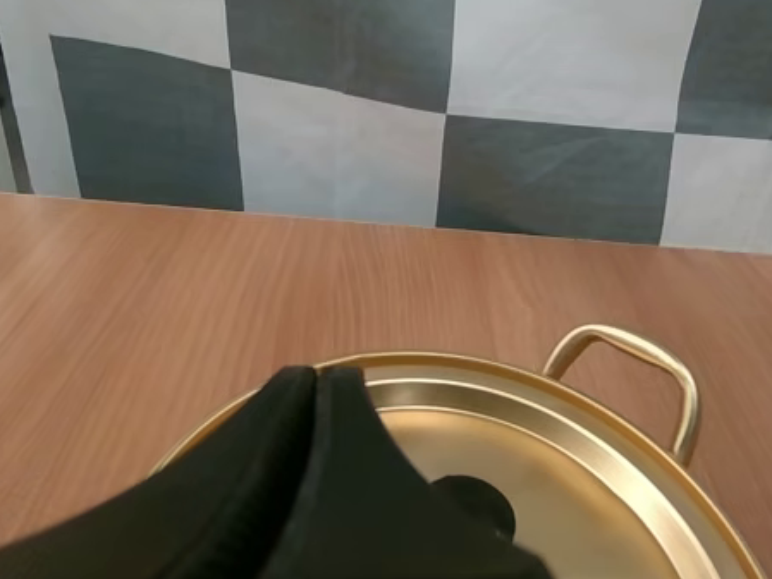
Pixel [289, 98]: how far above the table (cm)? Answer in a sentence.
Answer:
Its height is 7.2 centimeters.
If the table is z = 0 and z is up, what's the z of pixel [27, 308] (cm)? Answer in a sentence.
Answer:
Its height is 0.0 centimeters.
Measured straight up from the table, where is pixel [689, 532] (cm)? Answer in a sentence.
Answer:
Its height is 6.6 centimeters.
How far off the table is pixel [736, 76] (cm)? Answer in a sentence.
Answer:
It's 11.3 centimeters up.
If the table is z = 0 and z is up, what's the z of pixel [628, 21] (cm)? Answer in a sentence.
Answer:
Its height is 14.2 centimeters.
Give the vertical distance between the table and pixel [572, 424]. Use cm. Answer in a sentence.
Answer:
Its height is 7.2 centimeters.
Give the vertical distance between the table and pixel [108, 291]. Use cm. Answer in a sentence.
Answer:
It's 0.0 centimeters up.
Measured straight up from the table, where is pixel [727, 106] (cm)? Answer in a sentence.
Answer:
Its height is 9.3 centimeters.
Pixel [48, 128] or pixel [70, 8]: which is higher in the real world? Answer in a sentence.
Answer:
It's pixel [70, 8].
